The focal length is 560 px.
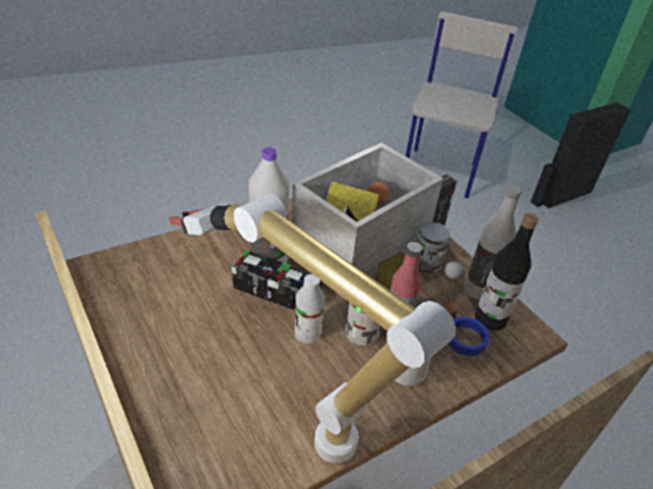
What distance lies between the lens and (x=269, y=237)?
0.880 m

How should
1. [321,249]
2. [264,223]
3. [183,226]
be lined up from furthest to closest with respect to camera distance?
[183,226]
[264,223]
[321,249]

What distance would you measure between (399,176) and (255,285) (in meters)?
0.458

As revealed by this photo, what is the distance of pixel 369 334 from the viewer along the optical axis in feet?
3.833

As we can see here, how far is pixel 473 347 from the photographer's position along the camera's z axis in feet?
3.874

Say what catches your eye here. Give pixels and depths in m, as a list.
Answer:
- jar [432,247]: 1.328 m
- sponge [353,200]: 1.268 m
- box [269,278]: 1.236 m

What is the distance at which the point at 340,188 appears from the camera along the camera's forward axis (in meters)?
1.277

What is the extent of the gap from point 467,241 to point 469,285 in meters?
1.602

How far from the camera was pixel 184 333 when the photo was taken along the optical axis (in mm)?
1190

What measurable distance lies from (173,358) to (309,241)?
48.2 centimetres

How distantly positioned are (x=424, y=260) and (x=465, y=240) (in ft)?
5.240

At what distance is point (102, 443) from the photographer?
1.908 meters

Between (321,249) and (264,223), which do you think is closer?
(321,249)

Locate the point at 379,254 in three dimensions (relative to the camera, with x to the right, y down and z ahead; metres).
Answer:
(0.123, 0.022, 1.288)

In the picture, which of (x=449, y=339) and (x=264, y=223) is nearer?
(x=449, y=339)

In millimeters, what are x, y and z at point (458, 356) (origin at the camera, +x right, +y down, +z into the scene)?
(288, 245, 1189)

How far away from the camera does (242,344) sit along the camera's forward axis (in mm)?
1177

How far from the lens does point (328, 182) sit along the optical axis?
1329mm
